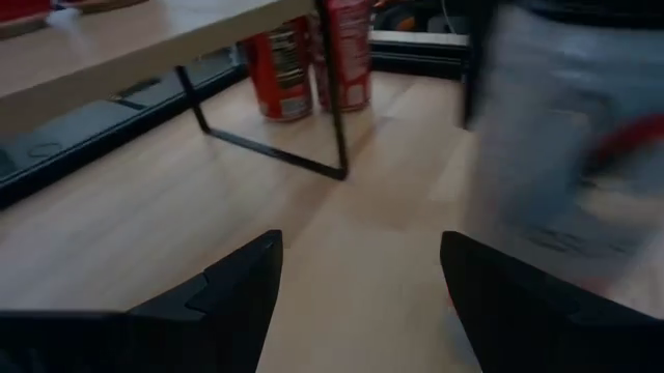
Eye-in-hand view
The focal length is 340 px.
How much do I need to move up or down, in my own frame, to center the gripper on the red can at pixel column 277, row 53? -> That's 0.069 metres up, gripper frame.
For alignment with the red can at pixel column 277, row 53, what lateral step should the arm take? -> Roughly 0.067 metres to the left.
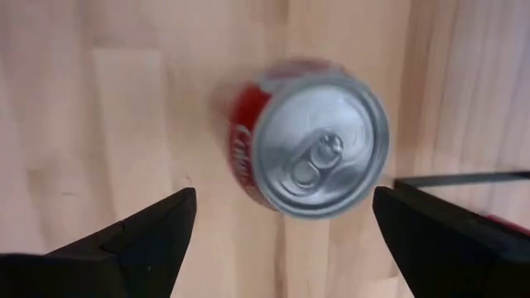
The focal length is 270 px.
How much do I need to move up or down, in my own frame, to center the gripper on the can at pixel column 308, row 136? -> That's 0.027 metres up, gripper frame.
For alignment with the can at pixel column 308, row 136, what lateral step should the arm take? -> Roughly 0.005 metres to the right.
